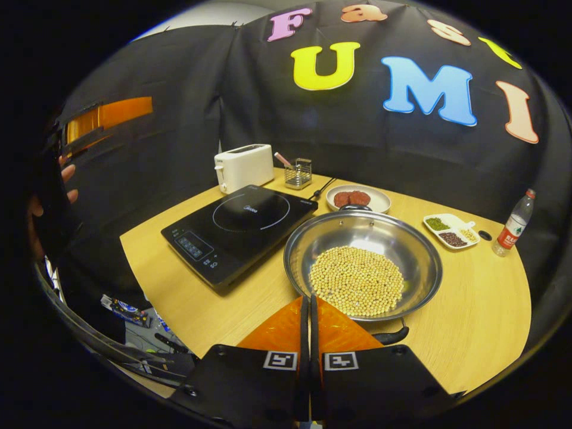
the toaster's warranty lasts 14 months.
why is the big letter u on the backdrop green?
it isn't green, the big u is yellow.

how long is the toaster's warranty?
14 months

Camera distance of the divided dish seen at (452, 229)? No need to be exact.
15in

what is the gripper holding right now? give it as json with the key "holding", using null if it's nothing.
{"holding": null}

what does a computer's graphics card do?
it handles drawing images and video so they can be shown on a screen.

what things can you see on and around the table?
there's a toaster, a cooktop, a metal pan of round beige bits, a small wire basket, a plate with something reddish-brown, a divided dish, a bottle, and big colorful letters on the dark backdrop.

